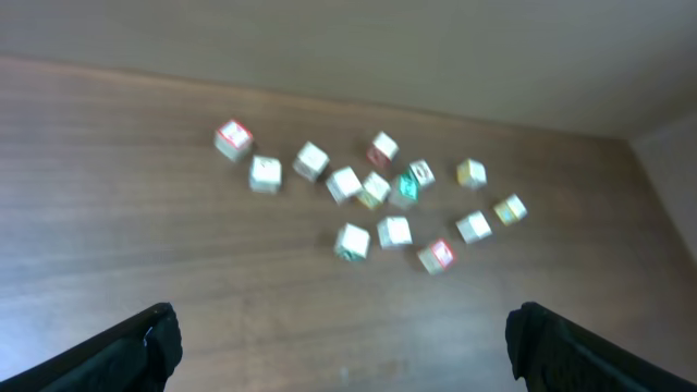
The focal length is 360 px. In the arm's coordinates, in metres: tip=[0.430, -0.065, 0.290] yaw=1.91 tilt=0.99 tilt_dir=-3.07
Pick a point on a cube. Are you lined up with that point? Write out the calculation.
Cube: at (310, 162)
Going straight down, the gripper lands at: (231, 362)
Error right in the picture ~ 0.059 m
Error up in the picture ~ 0.231 m
Picture right, in the arm's axes = (cos(yaw), sin(yaw)) = (cos(1.91), sin(1.91)) = (-0.333, 0.943)
Picture up, in the arm's axes = (-sin(yaw), cos(yaw)) = (-0.943, -0.333)
Move = error right * picture right + error up * picture up = 0.059 * (-0.333, 0.943) + 0.231 * (-0.943, -0.333) = (-0.237, -0.021) m
New position = tip + move = (0.430, -0.065) + (-0.237, -0.021) = (0.193, -0.086) m
Length of the move = sqrt((-0.237)**2 + (-0.021)**2) = 0.238 m
Lined up (within 0.02 m)? 0.238 >= 0.02, so no
